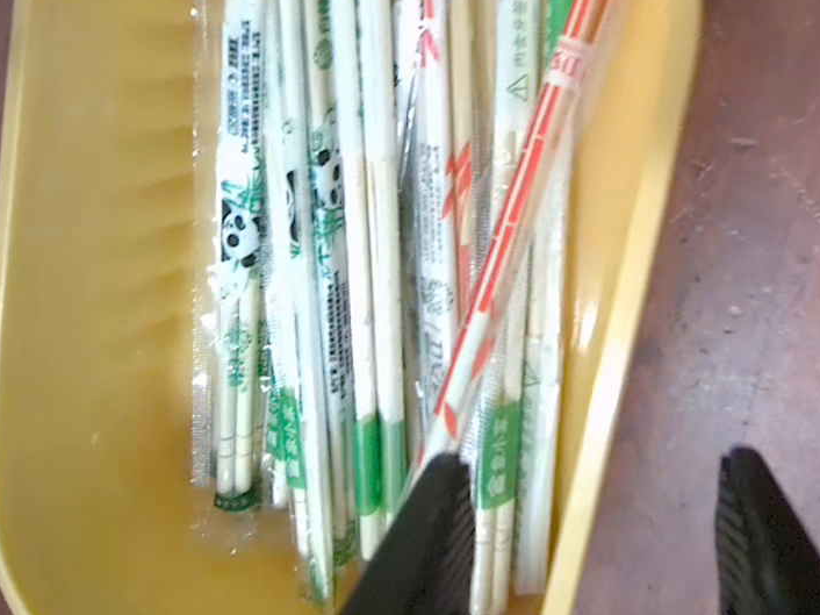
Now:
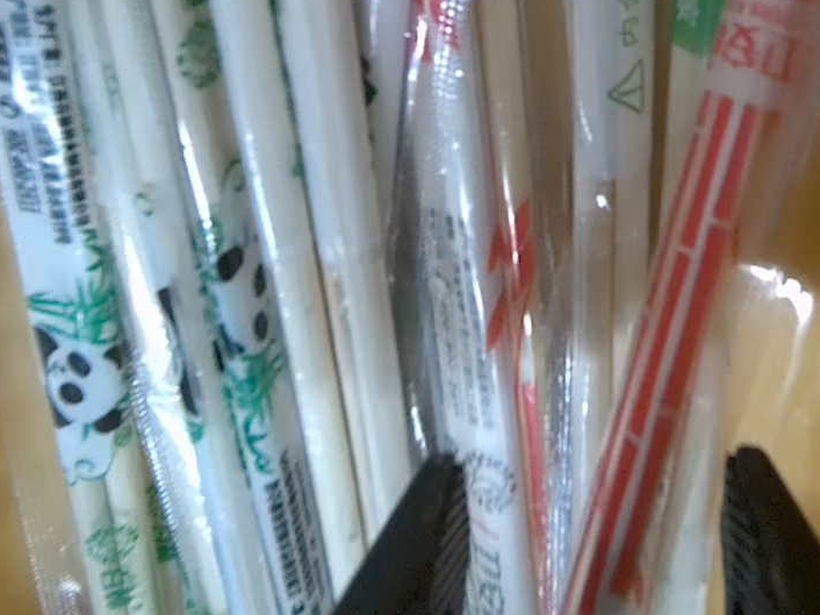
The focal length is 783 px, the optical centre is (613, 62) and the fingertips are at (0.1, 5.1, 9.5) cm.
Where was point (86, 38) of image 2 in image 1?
[272, 49]
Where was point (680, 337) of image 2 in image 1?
[519, 195]
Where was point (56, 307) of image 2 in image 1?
[234, 189]
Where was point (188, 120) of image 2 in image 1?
[313, 86]
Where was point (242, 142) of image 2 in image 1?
[336, 98]
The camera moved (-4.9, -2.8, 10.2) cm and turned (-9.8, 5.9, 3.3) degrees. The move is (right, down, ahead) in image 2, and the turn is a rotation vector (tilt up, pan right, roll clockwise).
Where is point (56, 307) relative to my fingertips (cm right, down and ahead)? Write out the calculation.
Match in image 1: (234, 189)
Lens distortion: small
Without the rotation = (234, 189) rotated by (9.8, -5.9, -3.3) degrees = (140, 82)
Parallax in y = 82 - 307 = -225 px
Pixels from centre = 82 - 62 = 20 px
Depth = (focal length * move down - pixels from centre * move ahead) / parallax = (783 * (-2.8) - 20 * 10.2) / (-225) = (-2192.4 - 204) / (-225) = -2396.4 / (-225) = 10.7 cm
Right of the camera: about -7.7 cm
Down from the camera: about 3.1 cm
Offset = (right, down, depth) - fingertips = (-7.7, 3.1, 10.7) - (0.1, 5.1, 9.5) = (-7.8, -2.0, 1.2) cm
Between the fingers? no
